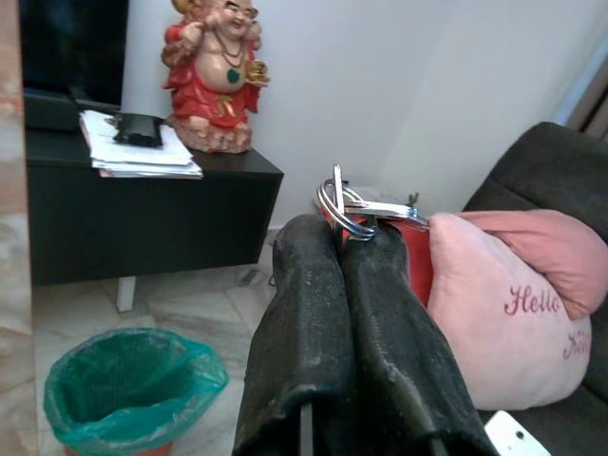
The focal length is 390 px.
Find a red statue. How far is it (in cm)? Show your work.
Pixel: (216, 76)
Edges: (167, 76), (267, 76)
Apparent size = 267 - 167 = 100 px
Actual size ≈ 29.5 cm
Depth = focal length · actual size / apparent size = 390 · 29.5 / 100 = 115.0 cm
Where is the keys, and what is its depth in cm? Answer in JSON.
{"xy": [385, 210], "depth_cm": 9.2}
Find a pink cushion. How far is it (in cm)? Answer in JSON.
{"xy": [500, 313], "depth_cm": 70.5}
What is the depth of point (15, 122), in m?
0.259
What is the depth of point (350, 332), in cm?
6.2
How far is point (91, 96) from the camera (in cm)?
106.0
